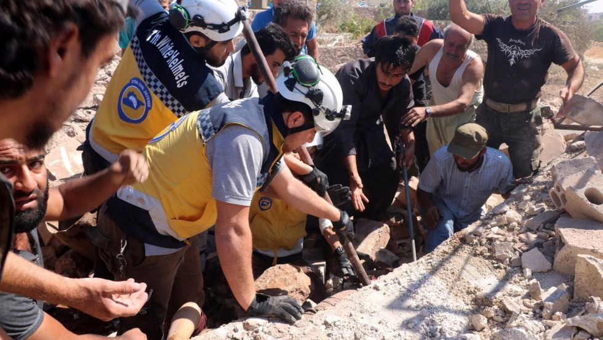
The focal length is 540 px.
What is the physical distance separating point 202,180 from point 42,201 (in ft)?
2.41

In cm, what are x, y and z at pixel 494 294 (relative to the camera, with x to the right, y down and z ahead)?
(108, 70, 305)

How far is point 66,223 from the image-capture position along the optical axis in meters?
3.86

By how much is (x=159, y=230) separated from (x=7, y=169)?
33.5 inches

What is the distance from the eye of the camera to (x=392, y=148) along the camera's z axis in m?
5.35

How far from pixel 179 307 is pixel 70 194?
135 centimetres

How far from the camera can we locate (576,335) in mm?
2598

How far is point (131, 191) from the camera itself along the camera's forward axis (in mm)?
2848

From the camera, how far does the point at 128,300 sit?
7.47 feet

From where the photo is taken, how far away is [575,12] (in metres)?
15.5

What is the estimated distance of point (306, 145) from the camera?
14.3 ft

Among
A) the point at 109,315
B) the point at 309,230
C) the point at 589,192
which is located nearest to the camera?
the point at 109,315

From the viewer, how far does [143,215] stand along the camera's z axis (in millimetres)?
2848

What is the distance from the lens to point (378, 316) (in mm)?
2926

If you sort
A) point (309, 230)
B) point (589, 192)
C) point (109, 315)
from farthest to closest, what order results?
point (309, 230), point (589, 192), point (109, 315)

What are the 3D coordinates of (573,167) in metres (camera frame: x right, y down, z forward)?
(1.81, -0.02, 3.62)

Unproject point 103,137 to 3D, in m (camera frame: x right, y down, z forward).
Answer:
(-1.23, -0.20, 3.38)

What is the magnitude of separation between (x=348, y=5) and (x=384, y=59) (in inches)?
533

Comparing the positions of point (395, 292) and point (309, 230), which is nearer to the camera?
point (395, 292)

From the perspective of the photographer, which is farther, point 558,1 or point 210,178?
point 558,1

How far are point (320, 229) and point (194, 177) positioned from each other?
1940 mm

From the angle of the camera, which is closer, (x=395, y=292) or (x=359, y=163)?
(x=395, y=292)

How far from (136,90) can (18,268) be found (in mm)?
1518
